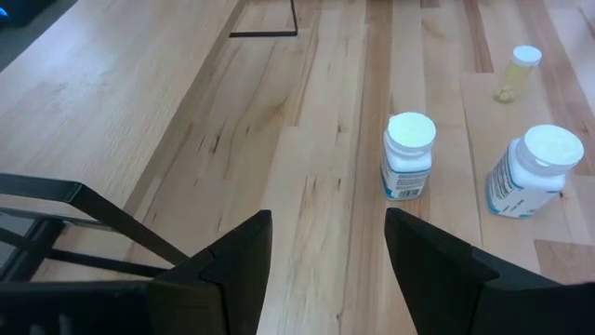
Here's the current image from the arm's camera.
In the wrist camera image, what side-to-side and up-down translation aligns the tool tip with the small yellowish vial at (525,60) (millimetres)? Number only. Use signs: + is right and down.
[223, -58]
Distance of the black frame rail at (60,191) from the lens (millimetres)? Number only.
142
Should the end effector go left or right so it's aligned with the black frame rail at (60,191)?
left
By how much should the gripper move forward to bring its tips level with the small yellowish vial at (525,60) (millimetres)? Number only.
234
